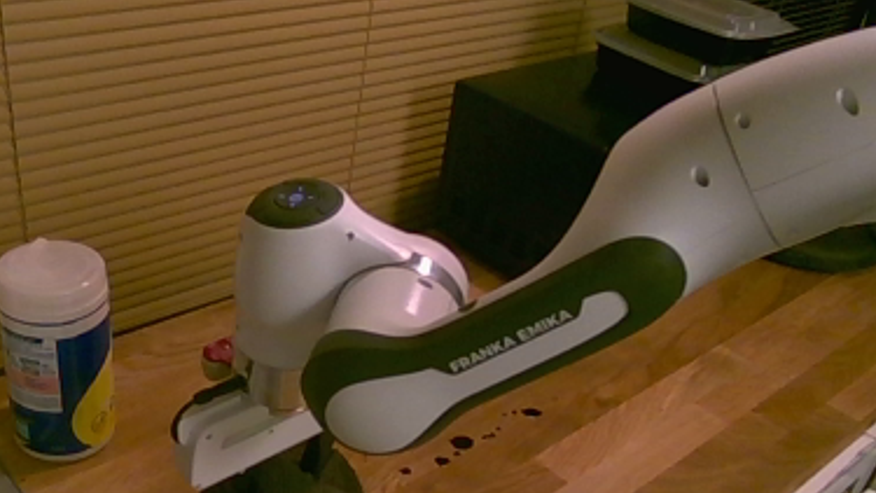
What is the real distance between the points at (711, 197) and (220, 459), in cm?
43.2
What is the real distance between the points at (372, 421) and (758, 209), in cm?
26.3
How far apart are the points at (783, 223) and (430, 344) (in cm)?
21.4
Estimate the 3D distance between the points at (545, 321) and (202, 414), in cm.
30.5
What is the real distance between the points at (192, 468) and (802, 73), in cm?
51.5
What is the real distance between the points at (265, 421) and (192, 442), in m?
0.067
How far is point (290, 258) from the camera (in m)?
0.658
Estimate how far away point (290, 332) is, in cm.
70.2
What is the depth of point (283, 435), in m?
0.810
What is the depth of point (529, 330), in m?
0.565
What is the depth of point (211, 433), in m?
0.748
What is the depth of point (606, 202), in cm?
55.9
